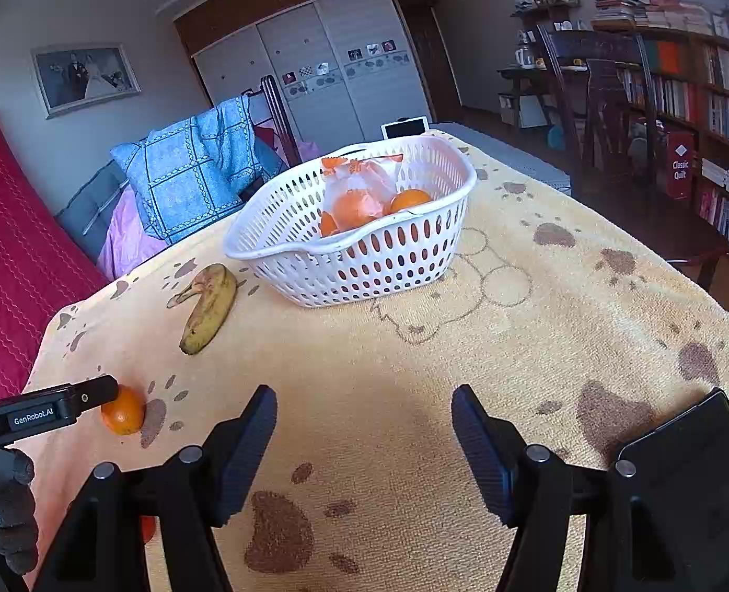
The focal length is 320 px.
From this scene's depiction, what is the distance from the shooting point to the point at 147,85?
1.87 metres

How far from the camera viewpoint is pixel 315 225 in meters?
0.31

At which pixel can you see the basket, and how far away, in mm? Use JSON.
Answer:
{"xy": [355, 265], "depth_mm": 180}

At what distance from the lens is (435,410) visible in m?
0.15

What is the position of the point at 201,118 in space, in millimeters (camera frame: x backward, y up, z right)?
(-663, 465, -418)

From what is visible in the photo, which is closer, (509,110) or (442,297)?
(442,297)

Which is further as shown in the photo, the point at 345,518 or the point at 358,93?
the point at 358,93

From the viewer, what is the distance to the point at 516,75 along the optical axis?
2.08m

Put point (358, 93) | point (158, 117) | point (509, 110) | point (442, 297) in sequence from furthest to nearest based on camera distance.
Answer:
point (358, 93) → point (509, 110) → point (158, 117) → point (442, 297)

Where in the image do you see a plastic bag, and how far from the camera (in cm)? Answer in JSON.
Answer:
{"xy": [360, 186], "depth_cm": 25.3}

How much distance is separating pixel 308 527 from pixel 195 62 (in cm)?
431.5

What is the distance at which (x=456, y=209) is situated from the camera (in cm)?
16.3

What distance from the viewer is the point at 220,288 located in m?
0.26

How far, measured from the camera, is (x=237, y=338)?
237 millimetres

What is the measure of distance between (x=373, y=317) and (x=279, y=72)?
150.81 inches

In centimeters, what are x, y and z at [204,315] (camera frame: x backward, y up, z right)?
(-23.8, -1.5, -13.0)

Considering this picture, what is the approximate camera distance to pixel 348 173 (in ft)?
0.88

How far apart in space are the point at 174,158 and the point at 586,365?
32.14 inches

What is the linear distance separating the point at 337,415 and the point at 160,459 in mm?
133
